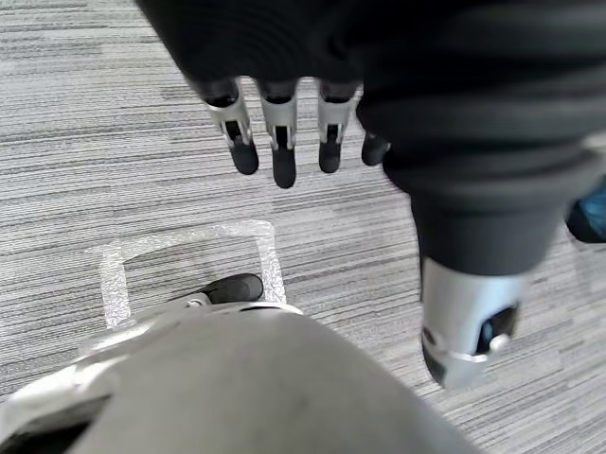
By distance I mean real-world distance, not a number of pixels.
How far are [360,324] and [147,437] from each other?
0.539 meters

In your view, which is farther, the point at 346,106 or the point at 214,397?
the point at 346,106

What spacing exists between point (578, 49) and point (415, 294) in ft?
2.130

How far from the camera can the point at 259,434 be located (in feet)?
0.265

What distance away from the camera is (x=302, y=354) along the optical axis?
0.380 feet

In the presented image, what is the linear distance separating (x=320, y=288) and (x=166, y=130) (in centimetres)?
42.7

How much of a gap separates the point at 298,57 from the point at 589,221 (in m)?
0.944

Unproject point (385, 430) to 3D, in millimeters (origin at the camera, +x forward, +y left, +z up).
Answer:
(80, -21, -55)

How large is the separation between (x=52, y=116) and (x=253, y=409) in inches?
25.76

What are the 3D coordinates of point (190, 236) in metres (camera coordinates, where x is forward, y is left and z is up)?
(0.532, 0.224, -0.003)

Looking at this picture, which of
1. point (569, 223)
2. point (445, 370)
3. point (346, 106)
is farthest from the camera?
point (569, 223)

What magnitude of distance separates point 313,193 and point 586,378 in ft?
2.820

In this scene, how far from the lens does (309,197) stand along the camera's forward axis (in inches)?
23.51

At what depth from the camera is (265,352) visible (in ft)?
0.382

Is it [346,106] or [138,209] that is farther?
[138,209]

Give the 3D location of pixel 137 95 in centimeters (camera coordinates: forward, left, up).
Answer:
(53.8, 32.6, 26.4)

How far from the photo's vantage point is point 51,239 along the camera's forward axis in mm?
482

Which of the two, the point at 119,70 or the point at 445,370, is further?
the point at 119,70

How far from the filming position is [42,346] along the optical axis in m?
0.462

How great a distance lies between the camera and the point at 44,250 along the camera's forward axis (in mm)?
478

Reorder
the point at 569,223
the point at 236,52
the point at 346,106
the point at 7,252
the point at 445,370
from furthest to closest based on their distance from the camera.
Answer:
the point at 569,223, the point at 7,252, the point at 346,106, the point at 445,370, the point at 236,52

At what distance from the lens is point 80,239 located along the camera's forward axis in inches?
19.36

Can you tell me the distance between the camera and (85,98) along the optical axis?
1.689ft
